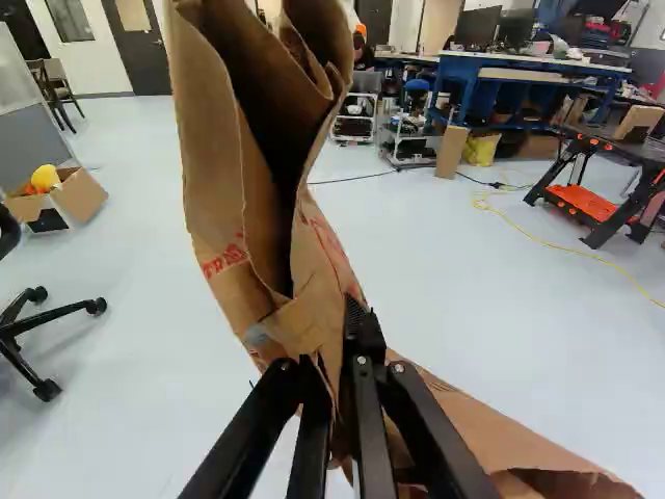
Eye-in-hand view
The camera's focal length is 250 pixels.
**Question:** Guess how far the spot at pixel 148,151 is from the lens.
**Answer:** 309.7 centimetres

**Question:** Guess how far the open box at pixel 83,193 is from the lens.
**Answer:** 180.7 centimetres

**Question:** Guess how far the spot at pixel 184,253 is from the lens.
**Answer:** 165.3 centimetres

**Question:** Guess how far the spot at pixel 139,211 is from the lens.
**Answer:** 203.0 centimetres

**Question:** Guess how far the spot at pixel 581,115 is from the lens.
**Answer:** 290.2 centimetres

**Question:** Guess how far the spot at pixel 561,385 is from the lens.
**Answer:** 103.1 centimetres

